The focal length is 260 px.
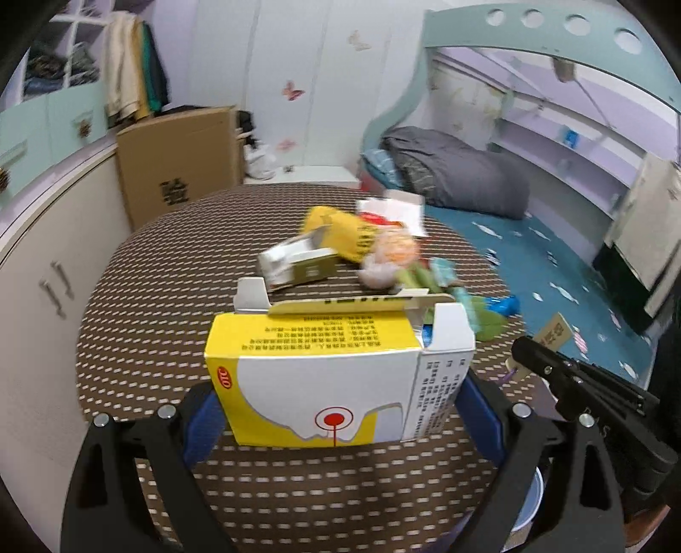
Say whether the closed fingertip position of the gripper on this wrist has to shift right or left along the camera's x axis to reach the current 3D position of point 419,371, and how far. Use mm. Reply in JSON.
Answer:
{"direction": "right", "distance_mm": 27}

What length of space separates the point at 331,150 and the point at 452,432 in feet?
5.477

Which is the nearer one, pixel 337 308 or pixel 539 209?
pixel 337 308

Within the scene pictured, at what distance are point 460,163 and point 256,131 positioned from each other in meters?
1.163

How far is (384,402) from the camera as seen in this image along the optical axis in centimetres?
9.0

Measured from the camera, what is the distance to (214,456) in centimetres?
13.7

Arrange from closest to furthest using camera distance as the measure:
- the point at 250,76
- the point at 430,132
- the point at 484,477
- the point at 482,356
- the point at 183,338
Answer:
the point at 484,477, the point at 183,338, the point at 482,356, the point at 250,76, the point at 430,132

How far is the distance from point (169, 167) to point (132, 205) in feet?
0.722

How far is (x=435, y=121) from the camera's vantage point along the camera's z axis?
1524 mm

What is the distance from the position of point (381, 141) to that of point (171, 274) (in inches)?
63.51

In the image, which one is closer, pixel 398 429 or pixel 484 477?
pixel 398 429

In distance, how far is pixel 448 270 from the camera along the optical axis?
325mm

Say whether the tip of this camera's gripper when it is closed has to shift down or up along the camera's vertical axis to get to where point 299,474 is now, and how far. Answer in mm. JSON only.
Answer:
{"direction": "down", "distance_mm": 93}

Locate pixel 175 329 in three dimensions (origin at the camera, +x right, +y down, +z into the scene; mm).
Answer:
(-159, 43, 210)

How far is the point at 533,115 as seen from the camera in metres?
1.275

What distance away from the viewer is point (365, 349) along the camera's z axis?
0.268 feet

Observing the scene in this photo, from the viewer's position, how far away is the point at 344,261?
320mm

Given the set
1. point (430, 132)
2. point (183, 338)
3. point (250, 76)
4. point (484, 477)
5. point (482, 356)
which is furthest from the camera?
point (430, 132)

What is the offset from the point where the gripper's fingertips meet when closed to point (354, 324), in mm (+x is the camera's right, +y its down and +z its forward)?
(4, -21, -39)

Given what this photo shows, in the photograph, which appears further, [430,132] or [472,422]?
[430,132]

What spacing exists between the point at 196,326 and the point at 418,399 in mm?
209

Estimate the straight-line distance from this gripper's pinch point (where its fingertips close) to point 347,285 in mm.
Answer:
162

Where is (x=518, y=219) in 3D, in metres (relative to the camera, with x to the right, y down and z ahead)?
(1.133, -0.419, 1.378)

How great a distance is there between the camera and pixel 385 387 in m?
0.087

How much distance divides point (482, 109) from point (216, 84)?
1.879 metres

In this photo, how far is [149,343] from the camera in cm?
19.1

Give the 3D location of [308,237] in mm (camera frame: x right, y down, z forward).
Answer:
(-35, -47, 260)
